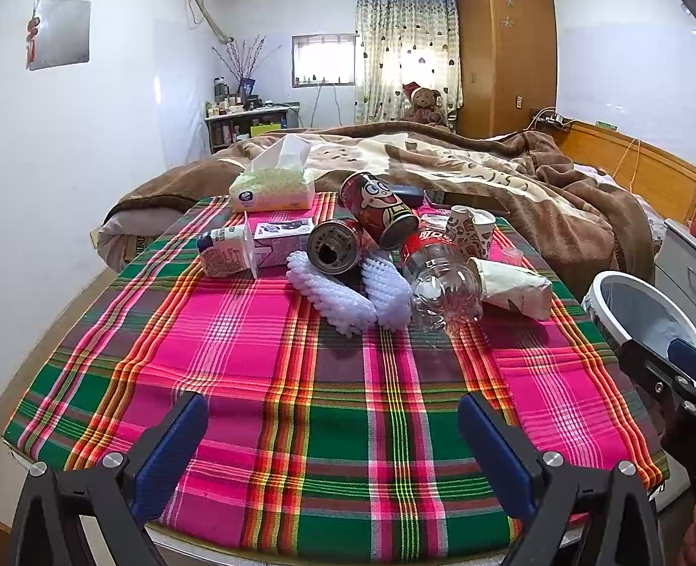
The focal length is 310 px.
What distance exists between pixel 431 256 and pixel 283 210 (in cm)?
30.9

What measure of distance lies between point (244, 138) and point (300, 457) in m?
2.54

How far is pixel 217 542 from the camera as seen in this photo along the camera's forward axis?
10.7cm

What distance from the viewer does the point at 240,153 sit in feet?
3.44

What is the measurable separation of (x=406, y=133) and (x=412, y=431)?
5.528 ft

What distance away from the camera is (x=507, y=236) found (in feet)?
1.41

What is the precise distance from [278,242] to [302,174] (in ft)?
0.69

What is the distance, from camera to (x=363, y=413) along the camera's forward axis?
7.30 inches

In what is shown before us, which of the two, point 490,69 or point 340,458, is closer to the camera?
point 340,458

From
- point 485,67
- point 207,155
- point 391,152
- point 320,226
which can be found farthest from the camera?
point 207,155

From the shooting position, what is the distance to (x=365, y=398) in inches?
7.69

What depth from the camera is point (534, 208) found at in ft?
2.38

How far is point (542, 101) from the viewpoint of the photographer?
1608 millimetres

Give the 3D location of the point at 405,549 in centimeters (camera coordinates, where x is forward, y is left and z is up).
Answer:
(10.9, -3.1, -13.1)

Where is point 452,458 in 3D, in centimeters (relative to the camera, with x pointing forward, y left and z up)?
(15.6, -6.4, -10.3)

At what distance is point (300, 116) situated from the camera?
247.2 cm

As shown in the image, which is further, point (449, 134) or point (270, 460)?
point (449, 134)

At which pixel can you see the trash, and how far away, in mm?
(388, 265), 285 mm

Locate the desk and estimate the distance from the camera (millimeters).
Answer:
(288, 405), 189 millimeters
